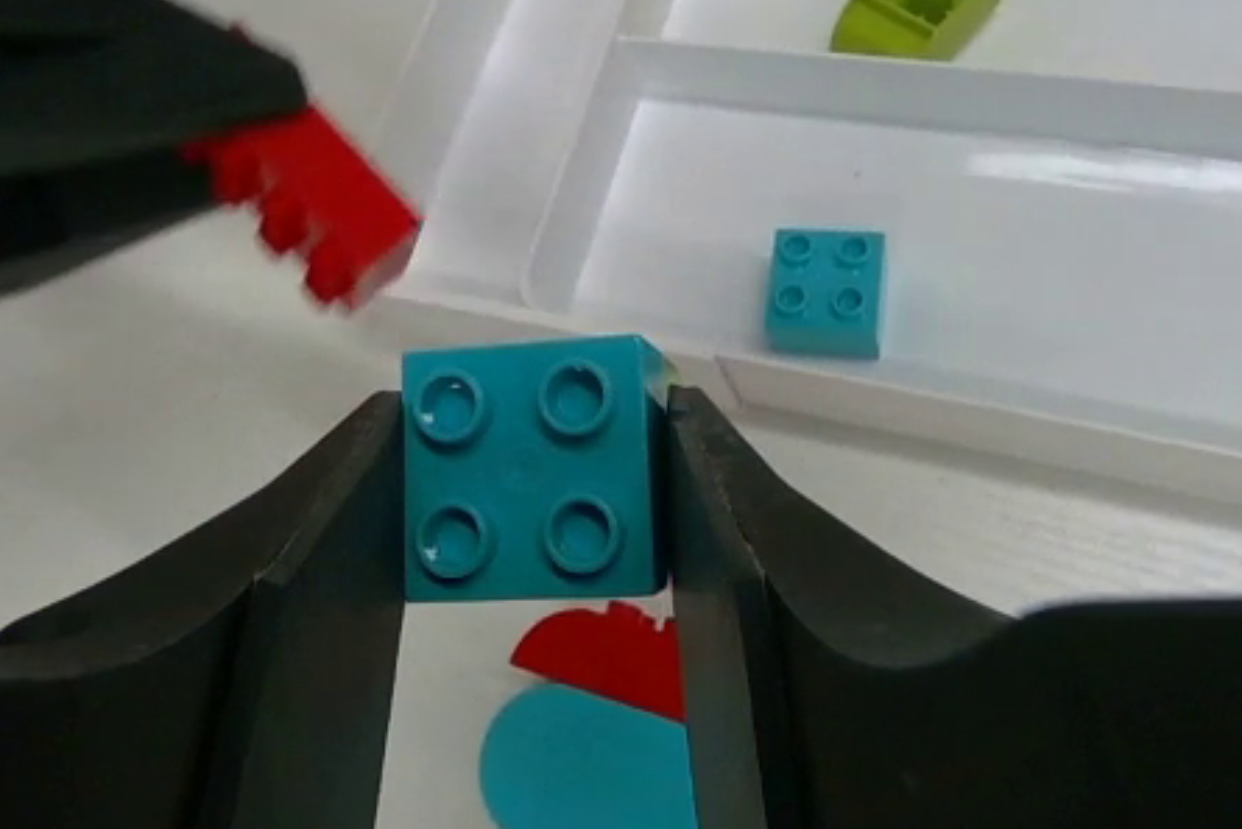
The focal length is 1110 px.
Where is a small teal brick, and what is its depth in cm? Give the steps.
Pixel: (528, 459)
Edges: (533, 345), (537, 597)
Size in the image = sqrt((537 - 533)**2 + (597 - 345)**2) = 252 px
Real size ~ 3.0 cm
Distance = focal length * real size / size in the image = 1110 * 3.0 / 252 = 13.2 cm
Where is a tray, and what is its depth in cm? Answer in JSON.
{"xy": [1173, 202], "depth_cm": 31.2}
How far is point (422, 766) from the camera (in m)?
0.310
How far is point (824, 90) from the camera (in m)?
0.347
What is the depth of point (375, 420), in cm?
13.1
